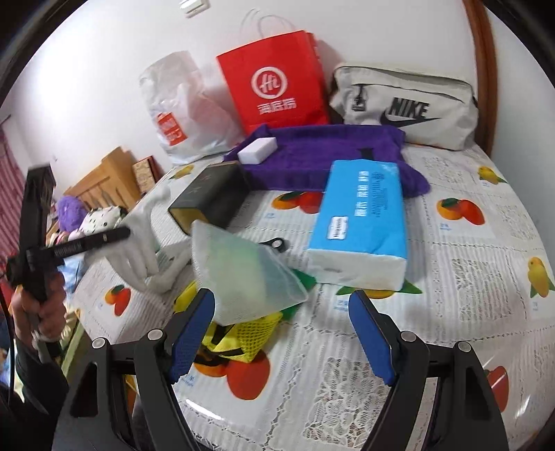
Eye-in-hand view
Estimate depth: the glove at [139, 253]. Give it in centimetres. 22.4 centimetres.
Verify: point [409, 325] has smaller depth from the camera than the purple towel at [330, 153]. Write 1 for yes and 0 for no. 1
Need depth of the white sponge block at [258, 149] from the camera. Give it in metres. It's roughly 0.414 metres from the lens.
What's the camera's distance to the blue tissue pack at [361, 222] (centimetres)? 17.9 centimetres or so.
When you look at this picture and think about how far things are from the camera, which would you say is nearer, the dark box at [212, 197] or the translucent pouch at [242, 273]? The translucent pouch sits closer.
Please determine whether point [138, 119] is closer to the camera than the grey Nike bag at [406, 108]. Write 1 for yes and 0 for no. 0
